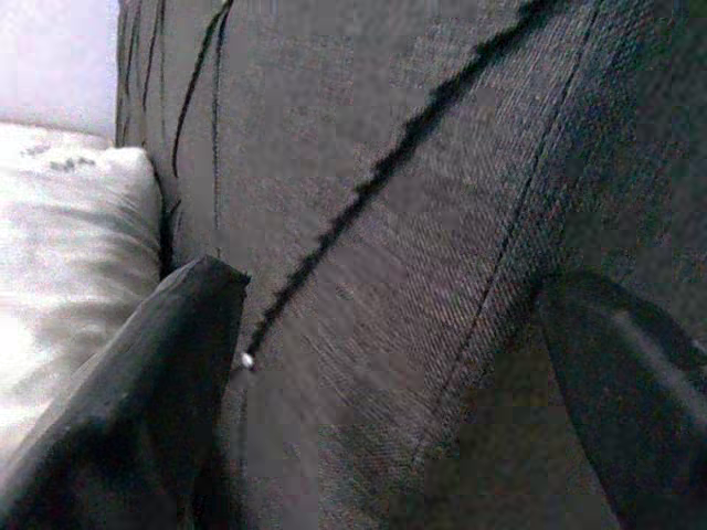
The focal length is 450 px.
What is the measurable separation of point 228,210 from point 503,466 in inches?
7.29

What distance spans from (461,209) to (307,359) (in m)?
0.084

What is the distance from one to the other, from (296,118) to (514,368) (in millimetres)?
107

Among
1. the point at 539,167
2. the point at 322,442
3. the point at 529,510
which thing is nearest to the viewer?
the point at 539,167

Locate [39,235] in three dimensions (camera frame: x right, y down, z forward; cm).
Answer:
(-20.8, -1.7, 30.0)

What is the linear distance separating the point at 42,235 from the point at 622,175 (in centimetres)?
33.7

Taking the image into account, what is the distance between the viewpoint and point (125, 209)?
1.388 ft

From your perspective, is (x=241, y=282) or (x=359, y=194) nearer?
(x=241, y=282)

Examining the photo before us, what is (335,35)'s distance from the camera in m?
0.133

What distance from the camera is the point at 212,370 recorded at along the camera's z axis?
3.16 inches

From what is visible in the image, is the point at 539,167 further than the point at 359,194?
No

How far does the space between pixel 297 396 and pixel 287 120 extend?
101 mm

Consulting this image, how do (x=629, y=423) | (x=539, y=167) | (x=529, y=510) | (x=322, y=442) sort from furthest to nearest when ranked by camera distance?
(x=322, y=442)
(x=529, y=510)
(x=539, y=167)
(x=629, y=423)

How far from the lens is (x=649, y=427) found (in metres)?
0.064

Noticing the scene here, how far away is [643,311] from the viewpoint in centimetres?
7.3

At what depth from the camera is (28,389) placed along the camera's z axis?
193 millimetres

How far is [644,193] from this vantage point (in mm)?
92

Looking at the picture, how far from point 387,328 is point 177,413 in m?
0.067

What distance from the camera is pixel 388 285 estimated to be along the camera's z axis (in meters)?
0.121

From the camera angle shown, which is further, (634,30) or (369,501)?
(369,501)

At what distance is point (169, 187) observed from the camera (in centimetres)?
44.8

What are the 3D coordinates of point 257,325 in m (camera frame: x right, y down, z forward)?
(-0.041, 0.028, 0.197)

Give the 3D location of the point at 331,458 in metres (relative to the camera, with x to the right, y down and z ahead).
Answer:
(-0.007, 0.065, 0.149)
